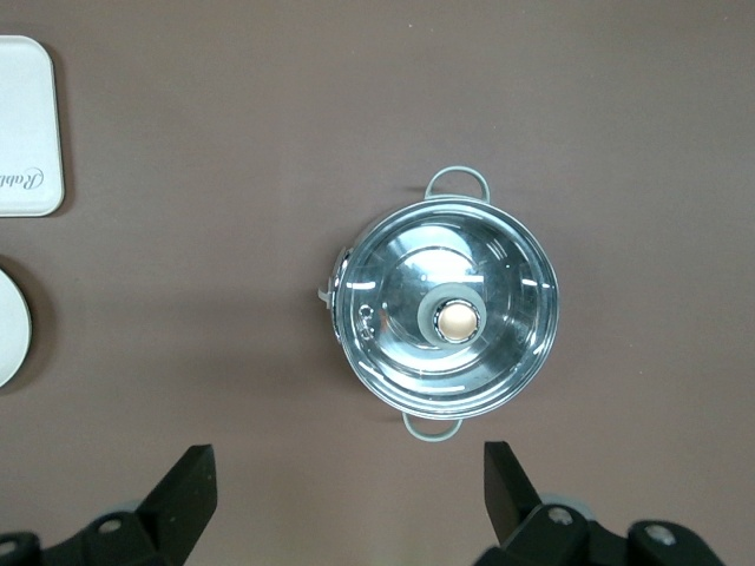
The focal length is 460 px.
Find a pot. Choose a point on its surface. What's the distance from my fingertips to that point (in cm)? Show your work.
Where the fingertips would meet: at (350, 451), depth ≈ 16.4 cm
Pot: at (447, 316), depth ≈ 44.8 cm
Forward = object depth - fingertip depth = 44.8 - 16.4 = 28.4 cm
Right of the fingertips ≈ 7.7 cm
Down from the fingertips ≈ -2.9 cm
Total distance = sqrt(forward^2 + right^2 + down^2) = sqrt(28.4^2 + 7.7^2 + (-2.9)^2) = 29.6 cm
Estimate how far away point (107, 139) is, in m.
0.584
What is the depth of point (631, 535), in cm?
9.7
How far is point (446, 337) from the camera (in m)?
0.453
